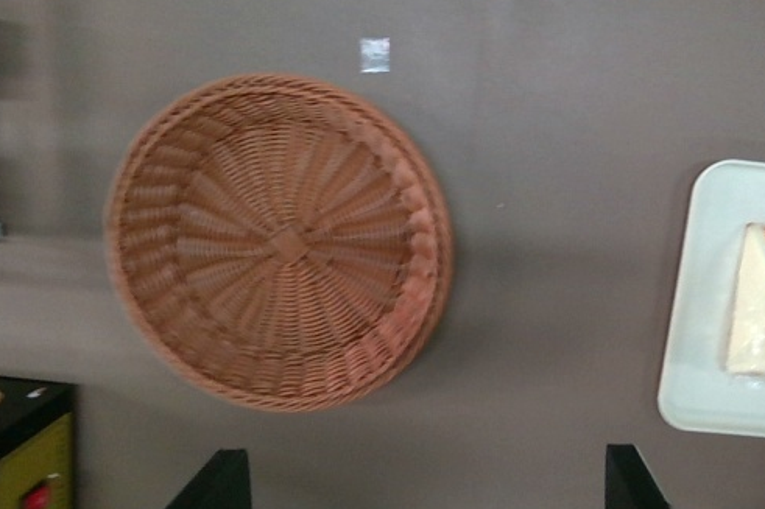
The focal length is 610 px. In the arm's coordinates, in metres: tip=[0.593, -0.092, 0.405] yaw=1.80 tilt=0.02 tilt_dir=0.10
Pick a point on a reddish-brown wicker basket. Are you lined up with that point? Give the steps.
Reddish-brown wicker basket: at (279, 243)
Where the gripper would land: (454, 209)
Gap right in the image ≈ -0.161 m
Gap up in the image ≈ -0.028 m
Image right, in the arm's axes = (cos(yaw), sin(yaw)) = (cos(1.80), sin(1.80)) = (-0.227, 0.974)
Image up, in the arm's axes = (-sin(yaw), cos(yaw)) = (-0.974, -0.227)
Move = gap right × image right + gap up × image up = -0.161 × (-0.227, 0.974) + (-0.028) × (-0.974, -0.227) = (0.064, -0.150) m
Goal = tip + move = (0.593, -0.092) + (0.064, -0.150) = (0.657, -0.242) m
Distance to move = √(0.064² + (-0.150)²) = 0.163 m
Lined up (within 0.02 m)? 0.163 ≥ 0.02, so no
